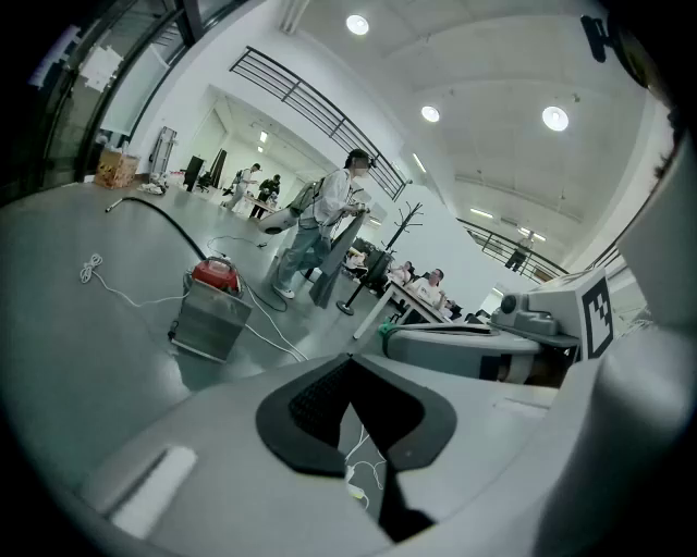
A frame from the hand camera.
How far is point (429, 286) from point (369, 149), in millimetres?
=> 4432
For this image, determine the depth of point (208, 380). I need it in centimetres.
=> 56.6
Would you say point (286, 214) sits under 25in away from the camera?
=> no
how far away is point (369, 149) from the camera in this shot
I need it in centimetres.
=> 424.1
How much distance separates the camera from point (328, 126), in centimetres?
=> 338.4
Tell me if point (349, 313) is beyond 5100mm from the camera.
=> no
